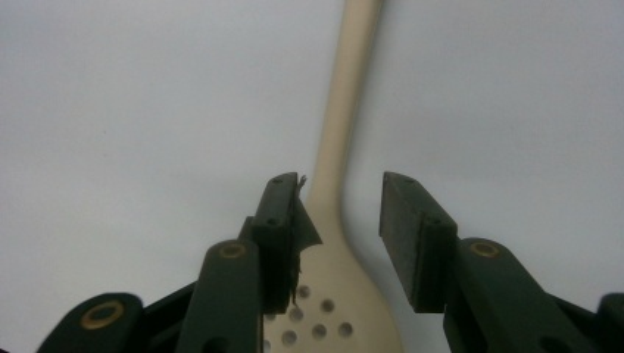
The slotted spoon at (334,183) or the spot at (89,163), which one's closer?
the slotted spoon at (334,183)
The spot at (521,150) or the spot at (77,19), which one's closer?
the spot at (521,150)
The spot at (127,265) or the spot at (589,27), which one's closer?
the spot at (589,27)
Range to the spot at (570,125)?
5.1 inches
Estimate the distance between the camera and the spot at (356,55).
5.5 inches
